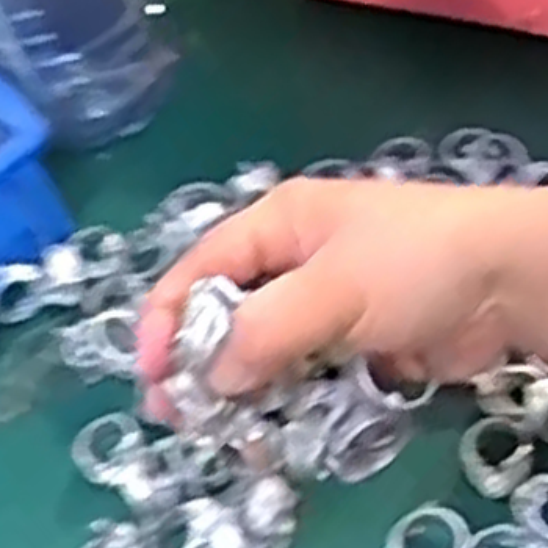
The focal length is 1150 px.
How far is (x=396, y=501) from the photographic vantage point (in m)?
0.433

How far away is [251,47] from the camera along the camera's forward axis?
2.180 feet

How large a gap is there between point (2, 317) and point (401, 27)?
252mm

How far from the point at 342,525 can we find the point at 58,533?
0.378 feet

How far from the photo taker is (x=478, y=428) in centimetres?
44.1

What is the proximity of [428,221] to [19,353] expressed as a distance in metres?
0.246

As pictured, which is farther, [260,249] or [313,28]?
[313,28]

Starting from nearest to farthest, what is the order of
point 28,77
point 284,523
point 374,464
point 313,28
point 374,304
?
point 374,304 < point 374,464 < point 284,523 < point 28,77 < point 313,28

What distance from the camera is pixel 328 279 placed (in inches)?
13.39

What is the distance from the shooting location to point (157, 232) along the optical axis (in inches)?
20.98

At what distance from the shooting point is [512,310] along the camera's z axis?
351 mm

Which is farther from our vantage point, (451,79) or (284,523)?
(451,79)

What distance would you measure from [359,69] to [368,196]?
304 mm

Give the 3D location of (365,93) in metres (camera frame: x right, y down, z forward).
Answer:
(0.052, -0.102, 0.647)

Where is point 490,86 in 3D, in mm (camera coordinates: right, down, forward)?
(114, -98, 596)

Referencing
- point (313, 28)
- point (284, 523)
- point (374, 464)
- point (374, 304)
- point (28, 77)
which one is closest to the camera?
point (374, 304)

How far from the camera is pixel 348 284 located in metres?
0.338

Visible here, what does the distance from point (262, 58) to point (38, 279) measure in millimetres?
211

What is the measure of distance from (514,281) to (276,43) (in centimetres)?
34.8

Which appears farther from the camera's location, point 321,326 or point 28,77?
point 28,77

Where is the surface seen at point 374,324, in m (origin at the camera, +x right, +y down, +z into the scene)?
(0.029, 0.015, 0.337)

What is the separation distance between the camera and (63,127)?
597 mm

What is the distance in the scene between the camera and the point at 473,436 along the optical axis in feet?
1.447
